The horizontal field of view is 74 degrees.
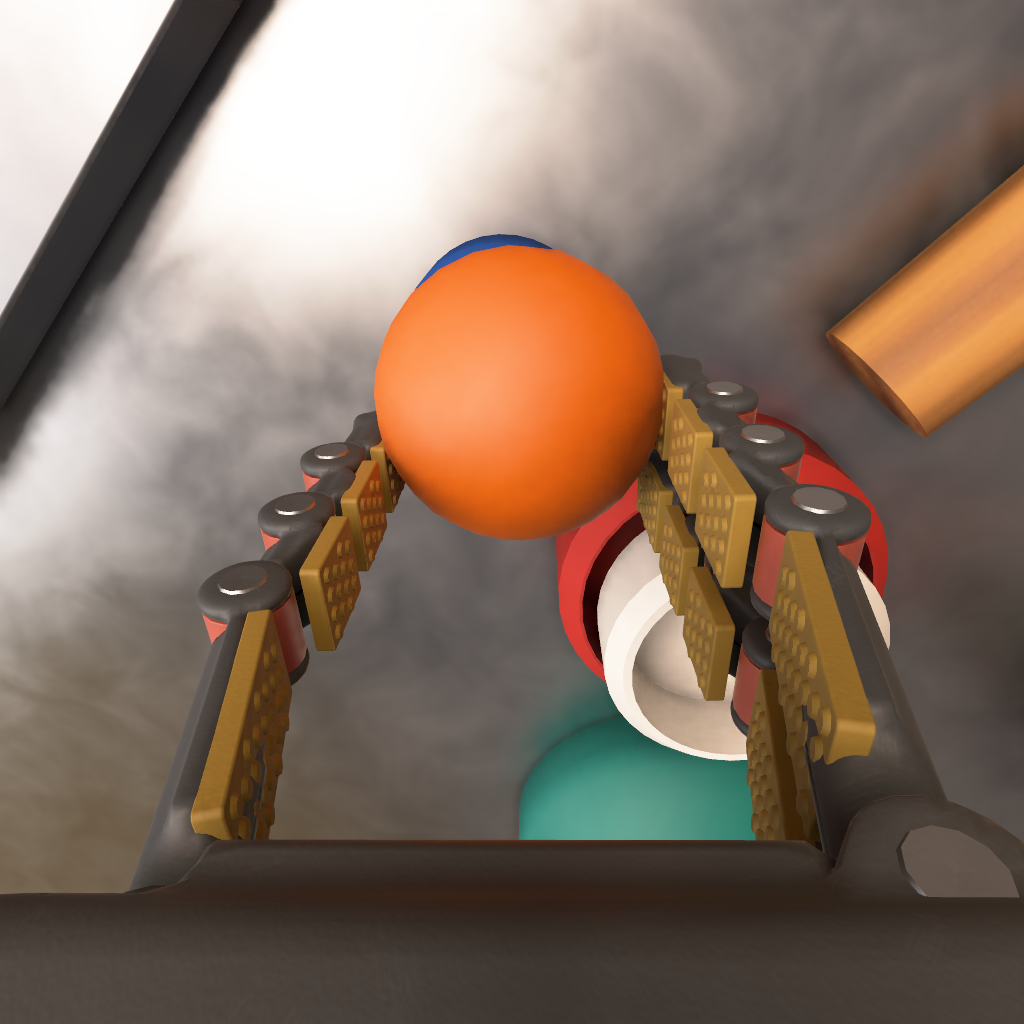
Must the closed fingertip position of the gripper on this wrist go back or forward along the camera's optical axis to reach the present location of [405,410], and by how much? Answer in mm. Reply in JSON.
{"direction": "back", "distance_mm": 28}

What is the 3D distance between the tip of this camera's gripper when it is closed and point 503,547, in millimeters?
174

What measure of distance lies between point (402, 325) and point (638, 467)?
0.061 m

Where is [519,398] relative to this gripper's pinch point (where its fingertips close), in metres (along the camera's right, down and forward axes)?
(-0.002, -0.011, -0.038)

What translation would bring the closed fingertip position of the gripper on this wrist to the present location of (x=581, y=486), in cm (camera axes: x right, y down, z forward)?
(1.2, 0.6, -2.7)

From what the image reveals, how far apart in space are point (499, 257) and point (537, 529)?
59 millimetres

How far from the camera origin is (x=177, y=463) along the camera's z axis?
0.322 metres

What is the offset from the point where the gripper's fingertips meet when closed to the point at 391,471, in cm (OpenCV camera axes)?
(-3.2, 0.1, -0.4)

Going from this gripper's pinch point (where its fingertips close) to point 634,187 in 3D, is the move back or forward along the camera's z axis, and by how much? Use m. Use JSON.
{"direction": "forward", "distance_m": 0.091}

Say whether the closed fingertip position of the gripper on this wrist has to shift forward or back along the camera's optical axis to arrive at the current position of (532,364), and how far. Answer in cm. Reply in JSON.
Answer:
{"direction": "back", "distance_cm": 3.8}

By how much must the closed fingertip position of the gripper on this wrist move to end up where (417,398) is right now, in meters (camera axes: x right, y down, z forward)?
(-0.022, -0.012, -0.030)

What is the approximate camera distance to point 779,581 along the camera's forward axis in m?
0.095

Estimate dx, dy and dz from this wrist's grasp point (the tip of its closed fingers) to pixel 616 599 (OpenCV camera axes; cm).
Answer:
(3.8, 4.5, 9.7)

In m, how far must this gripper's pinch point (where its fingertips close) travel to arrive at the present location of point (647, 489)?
0.035

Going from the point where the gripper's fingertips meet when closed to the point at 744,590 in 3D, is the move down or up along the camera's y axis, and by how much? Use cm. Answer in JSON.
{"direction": "down", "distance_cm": 2.6}

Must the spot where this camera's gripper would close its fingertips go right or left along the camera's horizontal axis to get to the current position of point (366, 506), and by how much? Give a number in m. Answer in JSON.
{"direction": "left", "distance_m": 0.034}

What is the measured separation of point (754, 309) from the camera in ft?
0.921

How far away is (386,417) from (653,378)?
0.059 metres

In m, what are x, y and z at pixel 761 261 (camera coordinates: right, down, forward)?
(0.101, -0.101, 0.271)

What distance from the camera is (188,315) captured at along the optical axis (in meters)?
0.288
